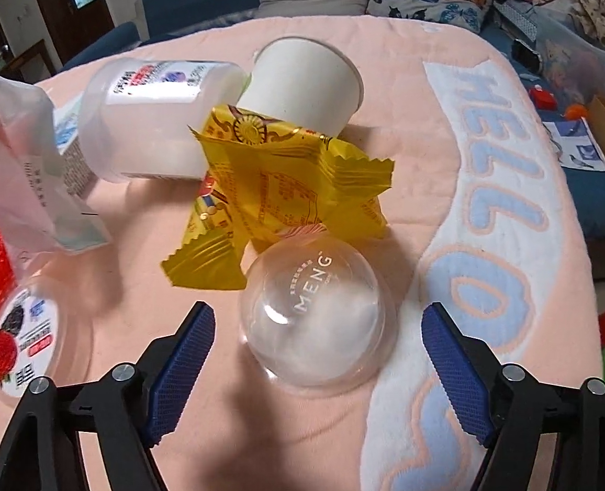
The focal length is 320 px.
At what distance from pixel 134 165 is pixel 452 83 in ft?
0.882

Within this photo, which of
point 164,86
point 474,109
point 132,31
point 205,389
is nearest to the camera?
point 205,389

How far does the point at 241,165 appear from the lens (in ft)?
0.325

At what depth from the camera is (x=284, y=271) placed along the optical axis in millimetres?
122

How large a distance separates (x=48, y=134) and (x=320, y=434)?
21.1 cm

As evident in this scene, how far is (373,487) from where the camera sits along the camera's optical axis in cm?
9.5

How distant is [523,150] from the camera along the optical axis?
0.185 m

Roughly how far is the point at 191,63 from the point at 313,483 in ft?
0.704

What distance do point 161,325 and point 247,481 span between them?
0.085 meters

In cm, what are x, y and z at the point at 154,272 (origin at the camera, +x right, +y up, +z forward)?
(-8.3, -1.6, 16.7)

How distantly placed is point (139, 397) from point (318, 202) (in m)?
0.076

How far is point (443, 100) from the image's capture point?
0.229m

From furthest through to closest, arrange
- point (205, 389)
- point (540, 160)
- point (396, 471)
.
point (540, 160) > point (205, 389) > point (396, 471)

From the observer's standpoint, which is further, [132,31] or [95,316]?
[132,31]

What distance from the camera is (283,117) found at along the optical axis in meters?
0.148

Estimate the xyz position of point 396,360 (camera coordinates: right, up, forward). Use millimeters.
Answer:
(39, -48, 124)

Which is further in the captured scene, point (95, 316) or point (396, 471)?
point (95, 316)

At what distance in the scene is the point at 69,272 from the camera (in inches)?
6.93

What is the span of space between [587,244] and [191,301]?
78.4cm

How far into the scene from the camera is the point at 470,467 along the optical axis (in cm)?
9.2

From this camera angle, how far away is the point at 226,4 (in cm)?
147.5

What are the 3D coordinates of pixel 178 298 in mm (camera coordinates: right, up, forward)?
(-64, -28, 156)

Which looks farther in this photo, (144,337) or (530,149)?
(530,149)
